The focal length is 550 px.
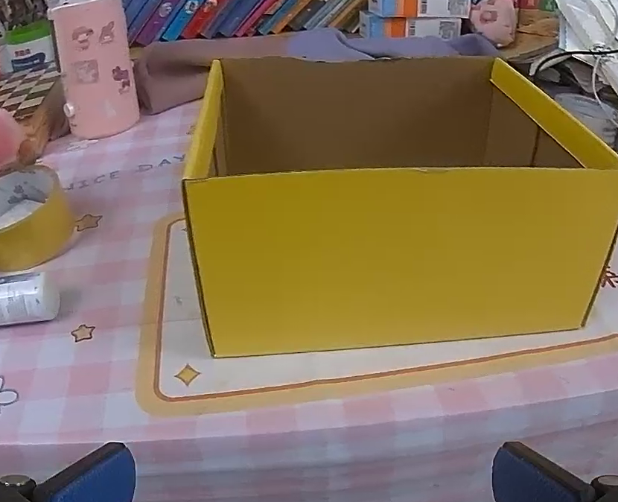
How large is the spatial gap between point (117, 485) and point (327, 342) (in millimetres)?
217

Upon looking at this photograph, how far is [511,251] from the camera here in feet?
0.95

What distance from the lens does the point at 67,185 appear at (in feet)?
1.68

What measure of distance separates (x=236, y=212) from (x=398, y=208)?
0.08 metres

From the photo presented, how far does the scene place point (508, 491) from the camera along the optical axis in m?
0.11

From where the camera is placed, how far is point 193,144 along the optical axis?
11.16 inches

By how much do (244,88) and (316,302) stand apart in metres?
0.22

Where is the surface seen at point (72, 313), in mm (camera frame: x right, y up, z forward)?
(-162, -40, 355)

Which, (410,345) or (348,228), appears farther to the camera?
(410,345)

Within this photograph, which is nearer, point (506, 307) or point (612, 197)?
point (612, 197)

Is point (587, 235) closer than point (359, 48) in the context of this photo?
Yes

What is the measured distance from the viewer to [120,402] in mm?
292

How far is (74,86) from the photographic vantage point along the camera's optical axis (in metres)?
0.56

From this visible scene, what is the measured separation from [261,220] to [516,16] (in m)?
0.69

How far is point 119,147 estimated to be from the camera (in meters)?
0.58

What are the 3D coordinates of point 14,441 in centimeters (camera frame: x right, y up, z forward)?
(-16.6, -10.2, 26.7)

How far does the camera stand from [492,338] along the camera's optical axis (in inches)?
12.95
